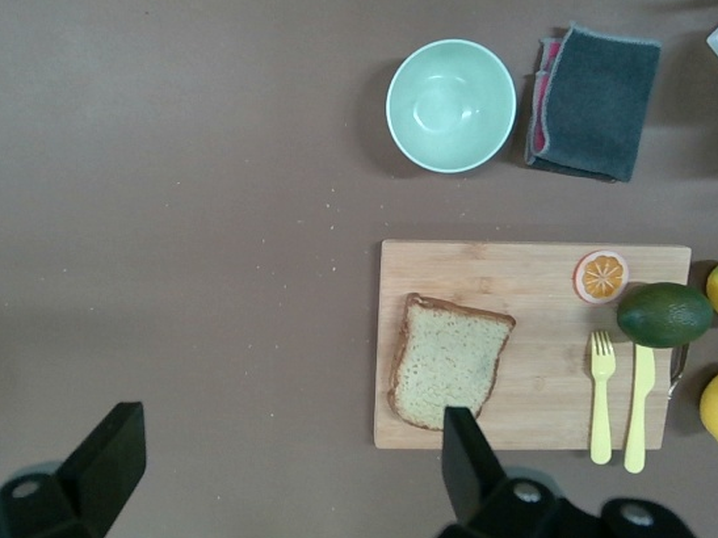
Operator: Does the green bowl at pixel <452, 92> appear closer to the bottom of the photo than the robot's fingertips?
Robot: no
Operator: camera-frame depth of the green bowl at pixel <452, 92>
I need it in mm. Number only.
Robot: 499
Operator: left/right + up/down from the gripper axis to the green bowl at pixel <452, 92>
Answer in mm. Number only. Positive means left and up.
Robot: -133, 158
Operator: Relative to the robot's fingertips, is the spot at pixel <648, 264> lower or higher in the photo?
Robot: higher
